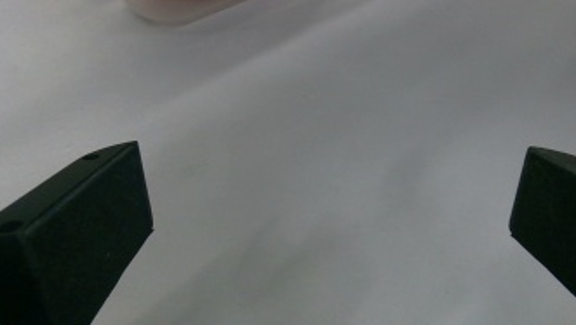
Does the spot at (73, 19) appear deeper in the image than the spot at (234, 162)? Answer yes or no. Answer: Yes
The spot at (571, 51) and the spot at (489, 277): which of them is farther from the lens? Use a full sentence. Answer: Of the spot at (571, 51) and the spot at (489, 277), the one with the larger depth is the spot at (571, 51).
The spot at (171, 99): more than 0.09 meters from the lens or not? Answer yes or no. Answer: Yes
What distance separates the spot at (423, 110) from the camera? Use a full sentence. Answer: The z-distance from the camera to the spot at (423, 110) is 0.167 meters.
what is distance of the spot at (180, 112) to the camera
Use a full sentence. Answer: The distance from the camera to the spot at (180, 112) is 0.165 meters.
